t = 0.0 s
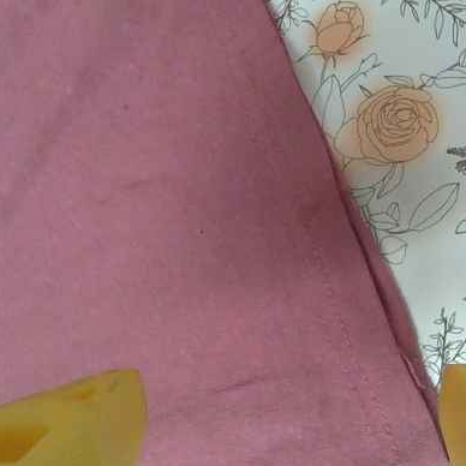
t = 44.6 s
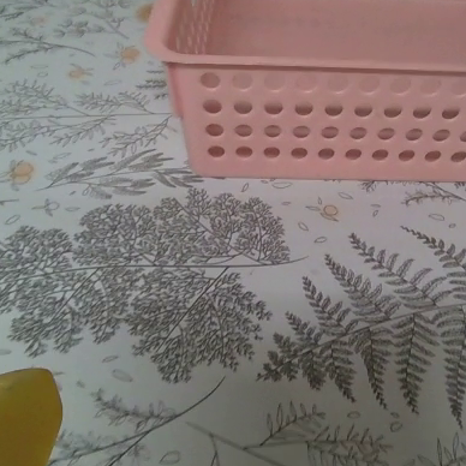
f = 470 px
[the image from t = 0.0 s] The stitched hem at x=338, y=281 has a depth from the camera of 15.6 cm.
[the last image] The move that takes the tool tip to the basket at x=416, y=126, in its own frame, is 6.6 cm right, 0.9 cm up and 16.3 cm forward.
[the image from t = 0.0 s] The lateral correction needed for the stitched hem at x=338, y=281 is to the right.
